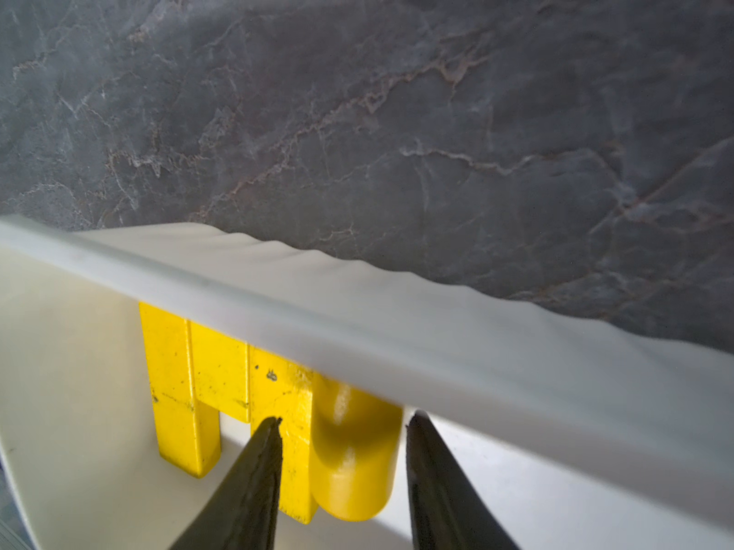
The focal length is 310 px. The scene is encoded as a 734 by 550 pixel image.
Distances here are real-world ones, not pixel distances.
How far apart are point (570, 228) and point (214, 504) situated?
4.07 inches

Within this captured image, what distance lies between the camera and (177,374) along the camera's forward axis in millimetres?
131

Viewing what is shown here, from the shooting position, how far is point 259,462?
0.07m

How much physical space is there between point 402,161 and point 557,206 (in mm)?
43

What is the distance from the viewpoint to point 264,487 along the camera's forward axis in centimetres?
7.4

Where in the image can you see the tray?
(336, 324)

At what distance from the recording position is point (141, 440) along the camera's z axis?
156mm

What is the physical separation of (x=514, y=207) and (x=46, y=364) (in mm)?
175

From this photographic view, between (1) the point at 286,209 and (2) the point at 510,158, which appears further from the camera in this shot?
(1) the point at 286,209

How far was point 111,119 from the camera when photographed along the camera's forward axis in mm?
131

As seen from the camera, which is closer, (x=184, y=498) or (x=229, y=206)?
(x=229, y=206)

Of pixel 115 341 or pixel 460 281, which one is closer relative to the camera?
pixel 460 281

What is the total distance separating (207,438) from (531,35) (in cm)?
18.8

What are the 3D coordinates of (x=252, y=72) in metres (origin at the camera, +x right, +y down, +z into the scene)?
(-0.040, -0.066, 0.103)

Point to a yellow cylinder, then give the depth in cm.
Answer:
[353,476], 8.9 cm

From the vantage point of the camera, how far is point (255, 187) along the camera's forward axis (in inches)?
4.47

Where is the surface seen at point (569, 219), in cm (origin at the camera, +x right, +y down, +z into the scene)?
(5.2, -1.4, 8.5)

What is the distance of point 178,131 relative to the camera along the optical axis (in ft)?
0.39

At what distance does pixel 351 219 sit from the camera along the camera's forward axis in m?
0.10
